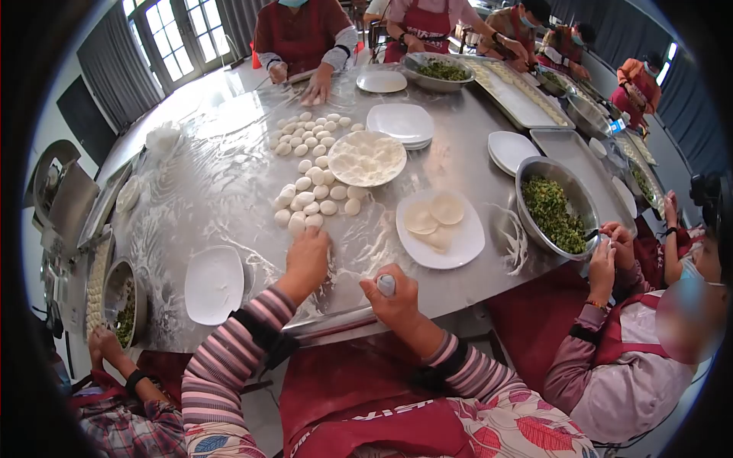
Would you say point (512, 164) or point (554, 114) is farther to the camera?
point (554, 114)

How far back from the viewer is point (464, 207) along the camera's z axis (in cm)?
49.5

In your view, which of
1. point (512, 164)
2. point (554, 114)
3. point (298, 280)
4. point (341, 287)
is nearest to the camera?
point (298, 280)

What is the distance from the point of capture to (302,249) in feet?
1.240

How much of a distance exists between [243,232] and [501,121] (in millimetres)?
911

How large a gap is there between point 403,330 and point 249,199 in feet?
1.553

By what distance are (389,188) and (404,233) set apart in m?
0.129

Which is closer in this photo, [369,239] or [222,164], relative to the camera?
[369,239]

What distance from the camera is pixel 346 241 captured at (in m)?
0.476

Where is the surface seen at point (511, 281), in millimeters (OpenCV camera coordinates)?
(288, 110, 444)

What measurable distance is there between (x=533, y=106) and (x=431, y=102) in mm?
530

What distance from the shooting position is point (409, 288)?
0.318 m

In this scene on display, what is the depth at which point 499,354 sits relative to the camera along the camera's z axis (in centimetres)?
52.7

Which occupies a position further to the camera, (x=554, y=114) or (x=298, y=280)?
(x=554, y=114)

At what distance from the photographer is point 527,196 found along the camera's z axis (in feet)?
1.604

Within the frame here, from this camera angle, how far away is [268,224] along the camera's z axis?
0.489m

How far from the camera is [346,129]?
2.085 ft

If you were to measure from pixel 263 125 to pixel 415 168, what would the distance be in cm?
52.5

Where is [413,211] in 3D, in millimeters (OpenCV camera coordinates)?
(72, -41, 486)

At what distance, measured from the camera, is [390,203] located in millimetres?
514

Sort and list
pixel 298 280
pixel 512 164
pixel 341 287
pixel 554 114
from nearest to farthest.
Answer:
pixel 298 280 → pixel 341 287 → pixel 512 164 → pixel 554 114

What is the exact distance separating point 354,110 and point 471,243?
535 millimetres

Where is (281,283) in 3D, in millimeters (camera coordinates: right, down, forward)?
(-147, 80, 327)
